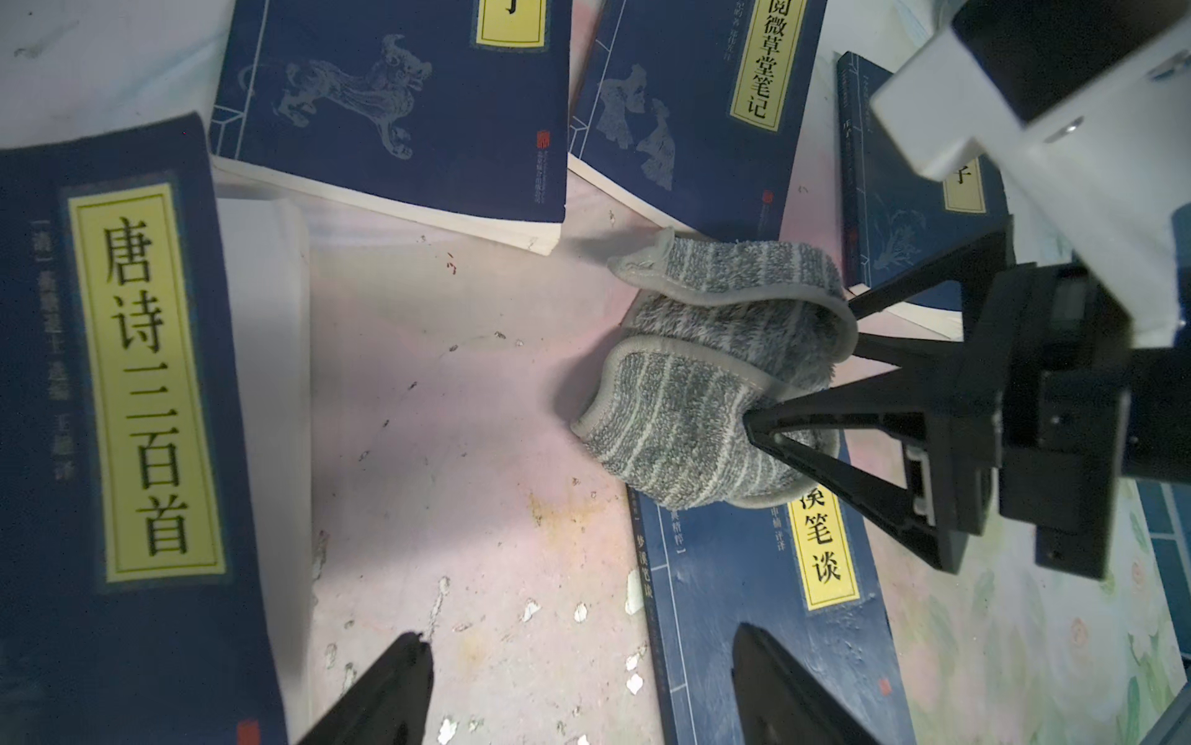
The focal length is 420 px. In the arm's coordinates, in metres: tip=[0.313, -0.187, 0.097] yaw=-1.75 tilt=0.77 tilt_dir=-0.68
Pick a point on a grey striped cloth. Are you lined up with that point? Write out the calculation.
Grey striped cloth: at (742, 324)
Where the gripper would land, going straight down: (496, 570)
Error right in the image ≈ 0.085 m
Error up in the image ≈ 0.092 m
Image right, in the arm's axes = (cos(yaw), sin(yaw)) = (cos(-1.75), sin(-1.75)) = (-0.178, -0.984)
Image up, in the arm's axes = (-sin(yaw), cos(yaw)) = (0.984, -0.178)
Move = error right × image right + error up × image up = 0.085 × (-0.178, -0.984) + 0.092 × (0.984, -0.178) = (0.075, -0.100) m
Target = tip + move = (0.313, -0.187) + (0.075, -0.100) = (0.388, -0.287) m
Distance to move = √(0.075² + (-0.100)²) = 0.125 m
Lined up (within 0.02 m)? 0.125 ≥ 0.02, so no
